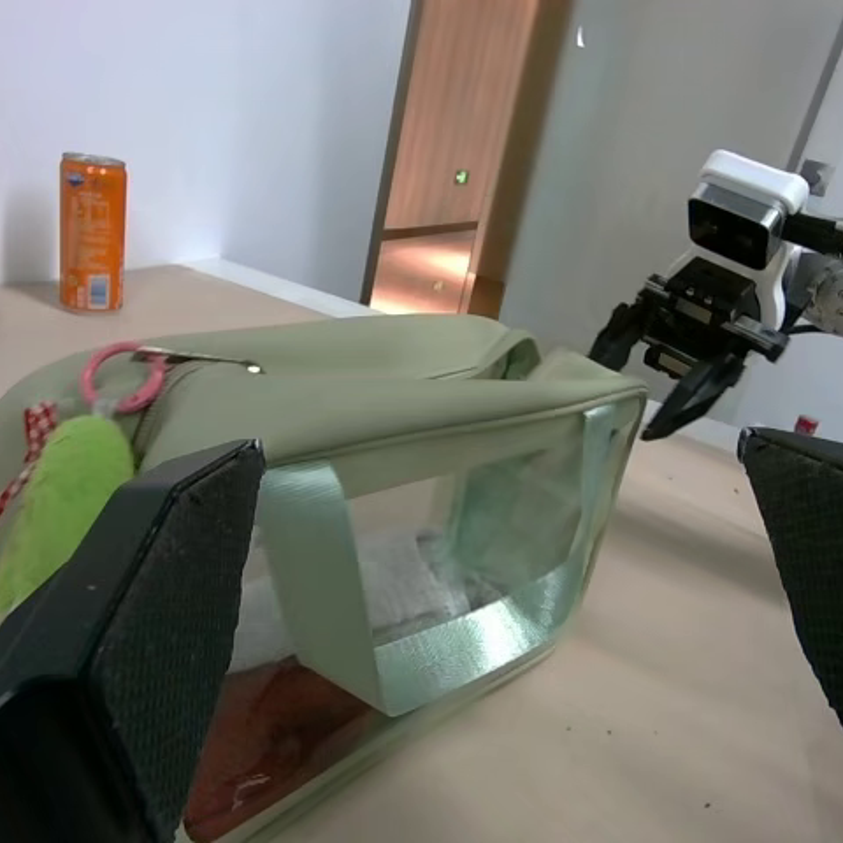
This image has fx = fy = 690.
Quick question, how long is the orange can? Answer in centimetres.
14.5 cm
